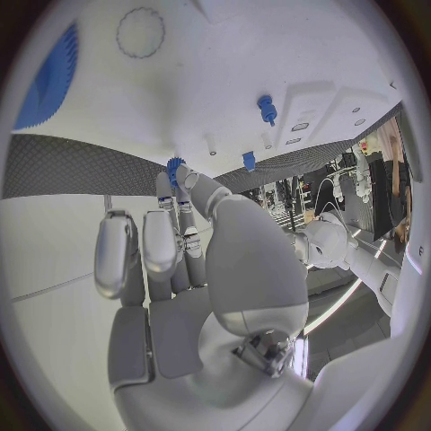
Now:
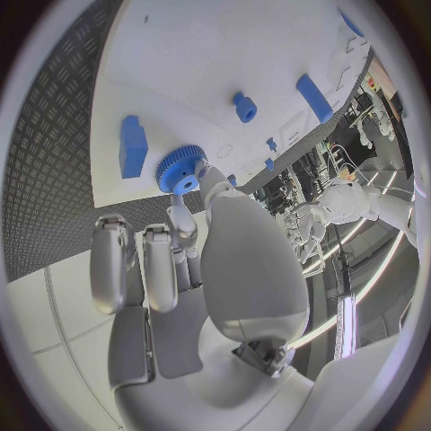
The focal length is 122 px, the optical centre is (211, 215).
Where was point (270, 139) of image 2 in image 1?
[268, 100]
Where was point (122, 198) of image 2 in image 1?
out of view
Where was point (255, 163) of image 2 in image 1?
[227, 147]
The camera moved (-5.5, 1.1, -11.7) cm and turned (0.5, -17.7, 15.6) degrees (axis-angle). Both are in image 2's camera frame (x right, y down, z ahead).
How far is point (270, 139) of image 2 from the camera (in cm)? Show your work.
Match in image 1: (268, 100)
Lens distortion: too large to triangulate
Depth ≈ 18.5 cm
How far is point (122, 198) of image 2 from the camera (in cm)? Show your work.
Match in image 1: out of view, so can't triangulate
Depth ≈ 12.2 cm
